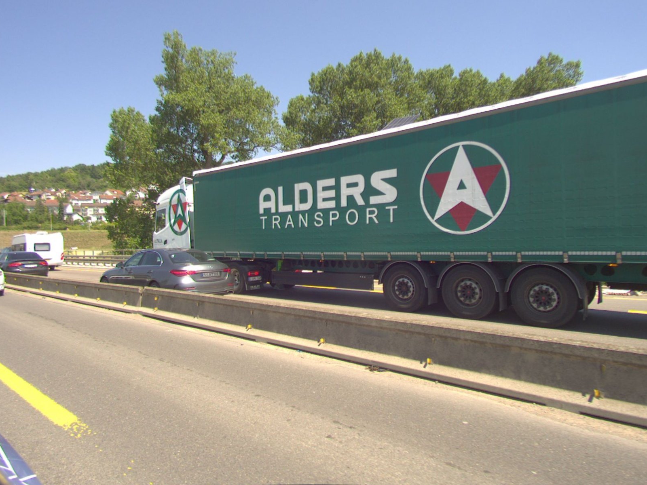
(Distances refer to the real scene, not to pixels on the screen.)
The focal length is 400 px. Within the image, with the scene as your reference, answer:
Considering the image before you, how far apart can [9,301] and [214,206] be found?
259 inches

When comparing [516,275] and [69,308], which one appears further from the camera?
[69,308]

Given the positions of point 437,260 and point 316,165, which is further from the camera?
point 316,165

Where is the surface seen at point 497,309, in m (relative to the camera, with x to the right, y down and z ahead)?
(3.18, 1.20, 7.45)

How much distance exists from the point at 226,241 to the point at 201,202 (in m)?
1.91

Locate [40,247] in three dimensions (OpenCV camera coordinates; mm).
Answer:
(-19118, 334, 26893)

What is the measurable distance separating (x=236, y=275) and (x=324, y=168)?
334 cm

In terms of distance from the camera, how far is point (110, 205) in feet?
158

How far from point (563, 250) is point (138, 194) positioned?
45222 mm

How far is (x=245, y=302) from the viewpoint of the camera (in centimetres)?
1069

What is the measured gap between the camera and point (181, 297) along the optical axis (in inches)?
293

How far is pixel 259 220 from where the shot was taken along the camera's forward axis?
1165 centimetres

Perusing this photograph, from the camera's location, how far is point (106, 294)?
968 cm

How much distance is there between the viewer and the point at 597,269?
685cm

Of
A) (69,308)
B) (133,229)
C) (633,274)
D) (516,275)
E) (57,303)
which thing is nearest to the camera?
(633,274)

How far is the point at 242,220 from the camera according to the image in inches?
476

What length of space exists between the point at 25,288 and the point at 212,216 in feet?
24.0

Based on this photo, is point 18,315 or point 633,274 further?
point 18,315

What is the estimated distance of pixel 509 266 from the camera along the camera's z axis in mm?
7773

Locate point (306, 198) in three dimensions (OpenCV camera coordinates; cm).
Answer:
(-43, -110, 1037)

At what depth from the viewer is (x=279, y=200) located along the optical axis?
436 inches

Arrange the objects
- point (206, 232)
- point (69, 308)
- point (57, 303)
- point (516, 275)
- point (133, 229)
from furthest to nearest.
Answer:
point (133, 229), point (206, 232), point (57, 303), point (69, 308), point (516, 275)

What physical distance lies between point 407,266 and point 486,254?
1.97m
